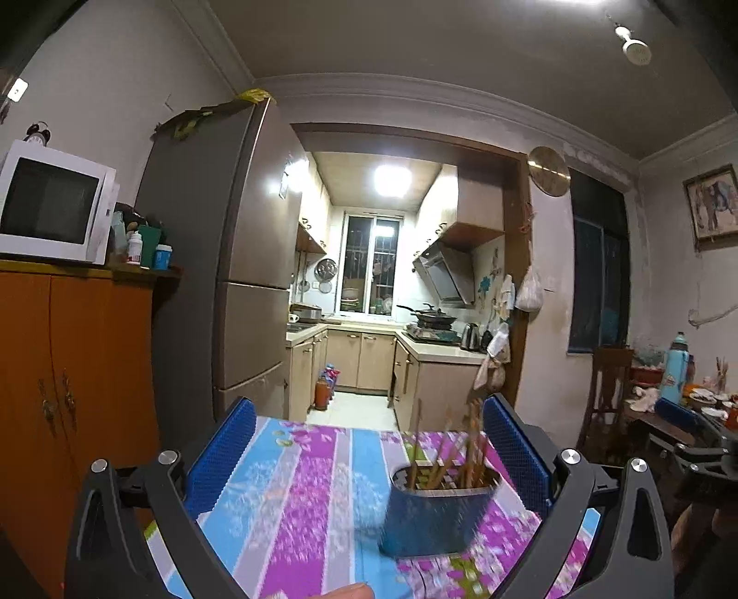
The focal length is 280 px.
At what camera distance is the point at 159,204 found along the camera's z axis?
32.61 inches

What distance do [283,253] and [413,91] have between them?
1319mm

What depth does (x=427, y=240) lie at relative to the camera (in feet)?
8.492

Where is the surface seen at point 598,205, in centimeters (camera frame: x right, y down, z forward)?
(178.8, -84.1, 153.2)

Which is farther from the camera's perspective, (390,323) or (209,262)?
(390,323)

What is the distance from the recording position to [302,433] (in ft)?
2.188

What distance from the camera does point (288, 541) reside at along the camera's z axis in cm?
30.2

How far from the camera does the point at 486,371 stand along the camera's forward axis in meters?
1.586

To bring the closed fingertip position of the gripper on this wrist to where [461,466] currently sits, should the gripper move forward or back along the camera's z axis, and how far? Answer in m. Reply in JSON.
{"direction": "forward", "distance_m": 0.218}

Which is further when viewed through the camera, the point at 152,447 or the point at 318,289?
the point at 318,289

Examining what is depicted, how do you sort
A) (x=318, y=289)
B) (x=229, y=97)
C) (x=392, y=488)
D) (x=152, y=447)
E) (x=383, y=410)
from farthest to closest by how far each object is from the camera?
(x=318, y=289)
(x=383, y=410)
(x=229, y=97)
(x=152, y=447)
(x=392, y=488)

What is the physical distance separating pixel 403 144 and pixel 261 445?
1.694 m

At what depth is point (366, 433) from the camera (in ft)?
2.328

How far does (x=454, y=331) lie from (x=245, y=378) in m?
1.793

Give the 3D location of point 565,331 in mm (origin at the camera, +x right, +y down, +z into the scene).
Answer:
(1225, 112, 1456)

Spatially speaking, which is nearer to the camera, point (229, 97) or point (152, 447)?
point (152, 447)

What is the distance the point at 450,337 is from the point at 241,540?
2.176 meters

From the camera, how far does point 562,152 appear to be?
4.635 feet

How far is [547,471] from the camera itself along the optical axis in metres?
0.064

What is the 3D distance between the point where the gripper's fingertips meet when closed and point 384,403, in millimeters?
3031

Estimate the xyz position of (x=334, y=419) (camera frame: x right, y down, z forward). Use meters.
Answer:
(-0.301, 0.959, 2.448)

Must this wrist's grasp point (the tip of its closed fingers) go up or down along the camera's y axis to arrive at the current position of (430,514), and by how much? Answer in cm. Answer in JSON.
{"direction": "down", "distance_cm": 21.2}

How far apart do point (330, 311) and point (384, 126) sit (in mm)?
2523

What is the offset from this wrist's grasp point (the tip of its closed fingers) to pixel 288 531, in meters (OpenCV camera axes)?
(-0.118, 0.293, 0.192)

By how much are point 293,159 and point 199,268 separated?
0.647 m

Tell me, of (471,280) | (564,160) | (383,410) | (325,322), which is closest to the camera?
(564,160)

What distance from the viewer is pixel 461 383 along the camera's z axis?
1736 mm
